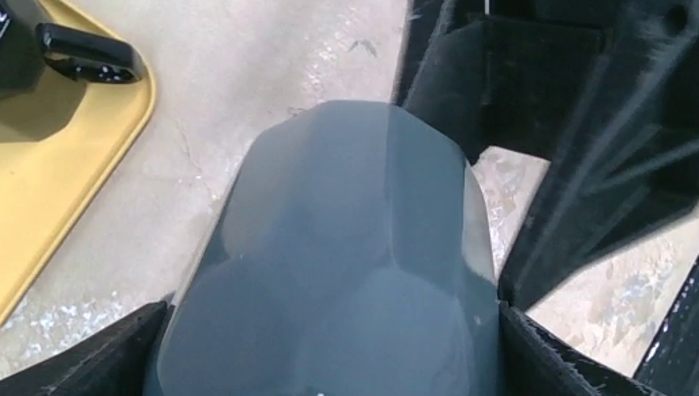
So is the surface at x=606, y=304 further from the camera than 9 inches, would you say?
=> Yes.
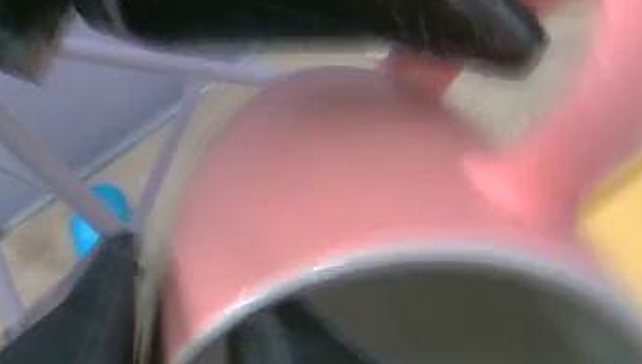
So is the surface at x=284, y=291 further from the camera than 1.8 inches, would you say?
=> Yes.
